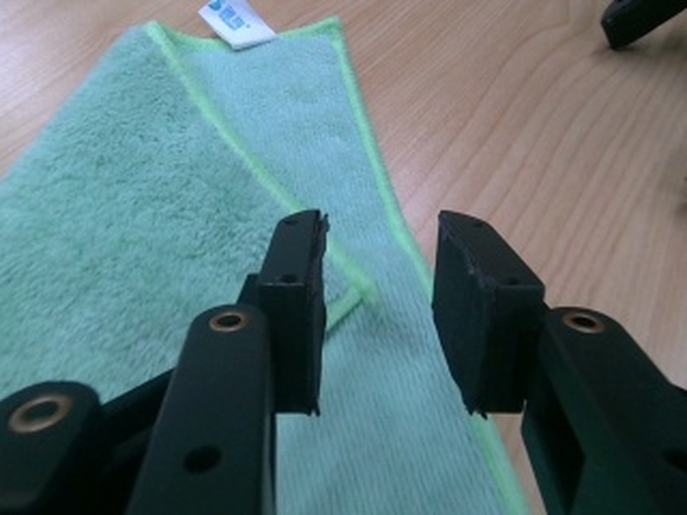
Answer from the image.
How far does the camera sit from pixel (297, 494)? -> 0.133 m
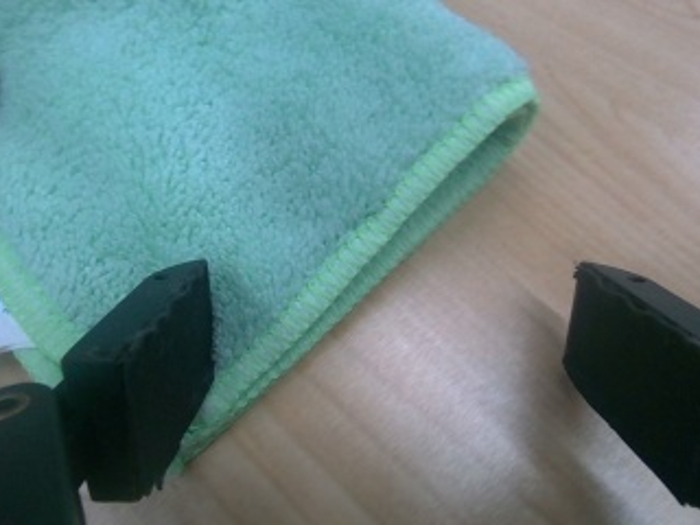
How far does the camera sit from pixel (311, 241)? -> 0.089 m
